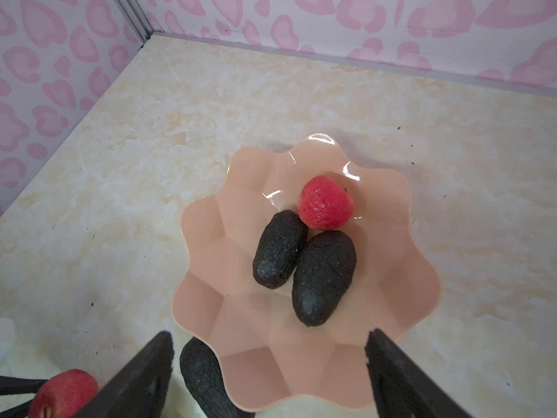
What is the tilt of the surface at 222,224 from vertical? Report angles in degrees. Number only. 43
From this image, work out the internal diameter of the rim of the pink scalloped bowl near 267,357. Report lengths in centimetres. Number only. 23.5
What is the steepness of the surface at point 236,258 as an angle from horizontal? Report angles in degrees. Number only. 27
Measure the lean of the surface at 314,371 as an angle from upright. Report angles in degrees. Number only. 46
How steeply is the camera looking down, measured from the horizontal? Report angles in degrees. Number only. 64
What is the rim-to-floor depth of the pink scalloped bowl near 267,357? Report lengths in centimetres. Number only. 6.0
